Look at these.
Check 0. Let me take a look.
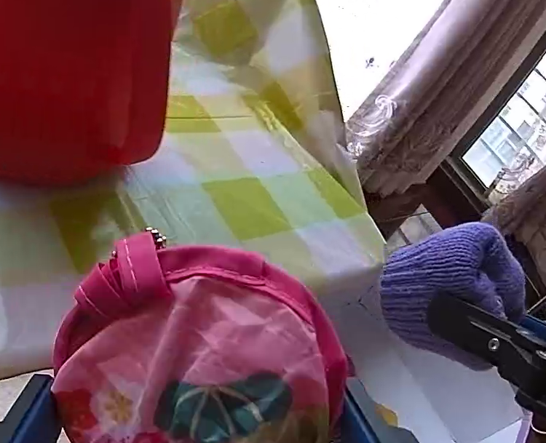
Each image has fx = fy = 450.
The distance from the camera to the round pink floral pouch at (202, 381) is 9 cm.
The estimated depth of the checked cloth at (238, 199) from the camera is 33 cm.
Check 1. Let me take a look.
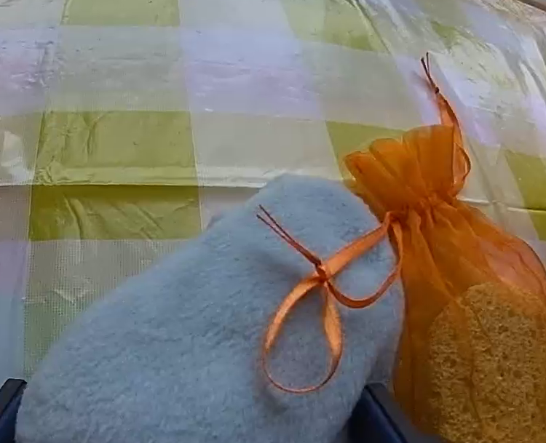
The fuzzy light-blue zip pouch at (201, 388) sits 9 cm from the camera.
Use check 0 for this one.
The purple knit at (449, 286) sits 18 cm from the camera.
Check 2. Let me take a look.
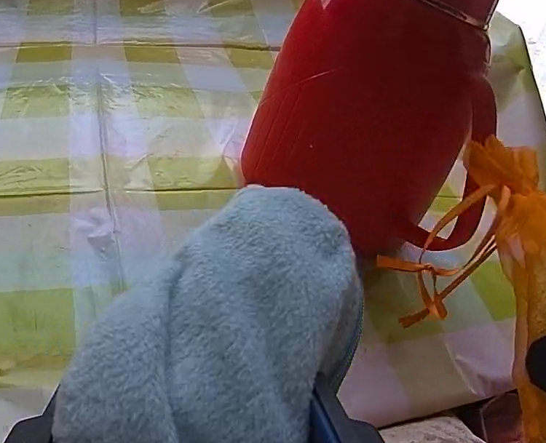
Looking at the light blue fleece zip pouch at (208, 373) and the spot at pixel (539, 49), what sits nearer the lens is the light blue fleece zip pouch at (208, 373).
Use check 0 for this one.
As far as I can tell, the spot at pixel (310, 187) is 39 cm from the camera.
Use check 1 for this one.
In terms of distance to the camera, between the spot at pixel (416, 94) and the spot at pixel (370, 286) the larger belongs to the spot at pixel (416, 94).
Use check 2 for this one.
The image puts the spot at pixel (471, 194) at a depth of 21 cm.
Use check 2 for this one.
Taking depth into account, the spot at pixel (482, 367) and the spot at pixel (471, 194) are 13 cm apart.
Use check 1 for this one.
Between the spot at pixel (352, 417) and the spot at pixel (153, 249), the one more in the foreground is the spot at pixel (352, 417).
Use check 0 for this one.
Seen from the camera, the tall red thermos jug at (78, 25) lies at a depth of 18 cm.
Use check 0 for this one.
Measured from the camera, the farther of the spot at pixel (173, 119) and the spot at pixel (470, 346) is the spot at pixel (173, 119).
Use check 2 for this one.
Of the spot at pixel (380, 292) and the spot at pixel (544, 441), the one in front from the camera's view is the spot at pixel (544, 441).
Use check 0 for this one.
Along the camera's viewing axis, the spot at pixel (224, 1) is 45 cm out.
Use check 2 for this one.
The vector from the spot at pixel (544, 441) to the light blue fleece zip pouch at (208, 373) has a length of 13 cm.
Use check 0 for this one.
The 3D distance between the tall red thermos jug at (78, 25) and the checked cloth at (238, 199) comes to 18 cm.
